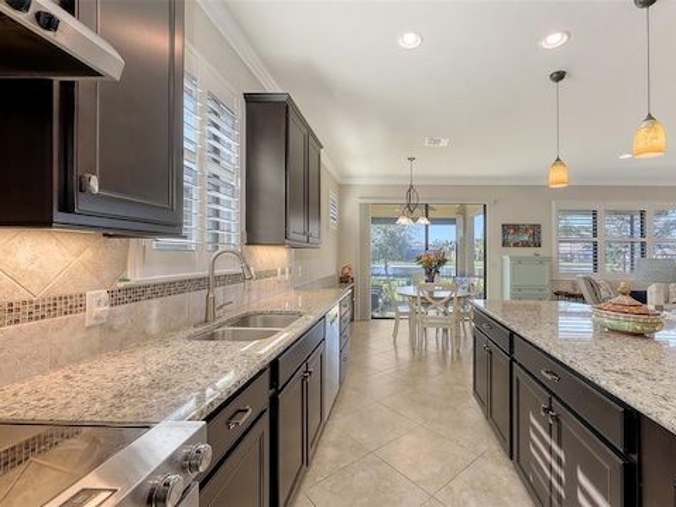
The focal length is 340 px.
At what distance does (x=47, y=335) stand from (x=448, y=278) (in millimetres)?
5938

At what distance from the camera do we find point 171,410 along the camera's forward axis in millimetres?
837

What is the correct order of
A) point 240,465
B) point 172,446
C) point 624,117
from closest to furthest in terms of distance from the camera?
point 172,446 < point 240,465 < point 624,117

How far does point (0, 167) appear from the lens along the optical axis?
86cm

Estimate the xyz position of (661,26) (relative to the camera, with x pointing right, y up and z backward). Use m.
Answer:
(1.97, 1.38, -1.84)

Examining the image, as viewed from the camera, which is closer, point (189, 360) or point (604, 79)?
point (189, 360)

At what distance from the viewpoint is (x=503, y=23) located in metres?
1.93

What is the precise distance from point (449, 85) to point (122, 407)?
9.61 ft

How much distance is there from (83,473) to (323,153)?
4470 mm

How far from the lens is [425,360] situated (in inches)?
152

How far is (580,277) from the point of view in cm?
453

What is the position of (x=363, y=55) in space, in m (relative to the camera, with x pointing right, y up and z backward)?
(0.20, 1.40, -2.38)

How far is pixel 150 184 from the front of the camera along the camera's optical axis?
3.76ft

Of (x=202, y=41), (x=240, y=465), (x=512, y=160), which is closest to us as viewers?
(x=240, y=465)

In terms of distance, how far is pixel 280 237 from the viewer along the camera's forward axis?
8.10 ft

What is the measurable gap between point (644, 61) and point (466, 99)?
4.19 feet

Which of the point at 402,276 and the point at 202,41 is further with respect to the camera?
the point at 402,276

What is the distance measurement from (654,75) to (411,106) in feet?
6.26

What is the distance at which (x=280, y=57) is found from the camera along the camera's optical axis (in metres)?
2.51

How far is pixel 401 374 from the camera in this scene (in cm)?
344

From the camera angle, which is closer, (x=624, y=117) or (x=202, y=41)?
(x=202, y=41)

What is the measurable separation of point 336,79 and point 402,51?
65 cm

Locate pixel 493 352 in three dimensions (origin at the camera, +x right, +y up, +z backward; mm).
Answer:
(1004, -632, -2058)
